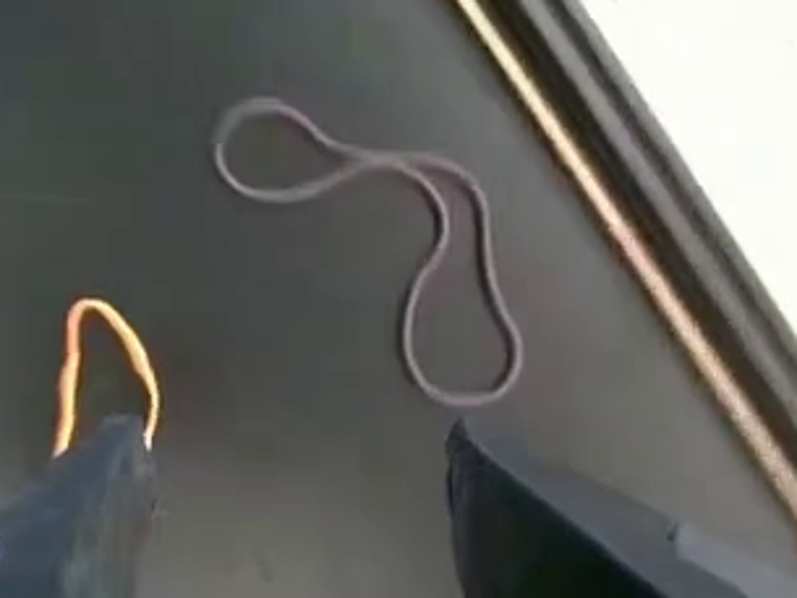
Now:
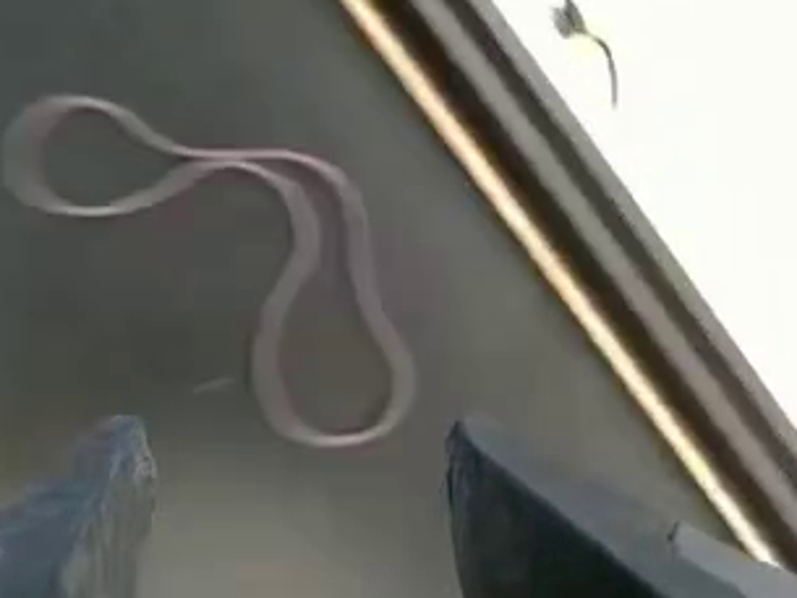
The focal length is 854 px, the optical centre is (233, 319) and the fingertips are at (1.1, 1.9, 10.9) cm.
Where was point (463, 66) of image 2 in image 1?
[565, 67]
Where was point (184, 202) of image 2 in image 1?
[348, 193]
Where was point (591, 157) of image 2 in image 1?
[672, 157]
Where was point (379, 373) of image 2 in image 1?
[503, 342]
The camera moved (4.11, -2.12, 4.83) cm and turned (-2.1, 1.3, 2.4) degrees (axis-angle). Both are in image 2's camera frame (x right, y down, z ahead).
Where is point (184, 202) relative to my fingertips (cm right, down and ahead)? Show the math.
Match in image 1: (348, 193)
Lens distortion: small
Without the rotation = (348, 193) rotated by (2.1, -1.3, -2.4) degrees = (323, 157)
Disparity in x = 323 - 184 = 139 px
Pixels from centre = 323 - 233 = 90 px
Depth = (focal length · move right - pixels from centre · move ahead) / disparity = (854 · 4.11 - 90 · 4.83) / 139 = (3509.94 - 434.7) / 139 = 3075.24 / 139 = 22.1 cm
Right of the camera = (x - centre x) · depth / focal length = (184 - 233) · 22.1 / 854 = -1.3 cm
Down from the camera = (y - centre y) · depth / focal length = (202 - 319) · 22.1 / 854 = -3.0 cm
Offset = (right, down, depth) - fingertips = (-1.3, -3.0, 22.1) - (1.1, 1.9, 10.9) = (-2.4, -4.9, 11.2) cm
Would closing now pinch that exact spot? no
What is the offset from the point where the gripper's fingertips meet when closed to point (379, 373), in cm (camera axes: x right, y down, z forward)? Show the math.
Match in image 1: (503, 342)
Lens distortion: small
Without the rotation = (503, 342) rotated by (2.1, -1.3, -2.4) degrees = (482, 300)
Disparity in x = 482 - 379 = 103 px
Pixels from centre = 482 - 233 = 249 px
Depth = (focal length · move right - pixels from centre · move ahead) / disparity = (854 · 4.11 - 249 · 4.83) / 103 = (3509.94 - 1202.67) / 103 = 2307.27 / 103 = 22.4 cm
Right of the camera = (x - centre x) · depth / focal length = (379 - 233) · 22.4 / 854 = 3.8 cm
Down from the camera = (y - centre y) · depth / focal length = (373 - 319) · 22.4 / 854 = 1.4 cm
Offset = (right, down, depth) - fingertips = (3.8, 1.4, 22.4) - (1.1, 1.9, 10.9) = (2.7, -0.5, 11.5) cm
Would closing now pinch that exact spot? no
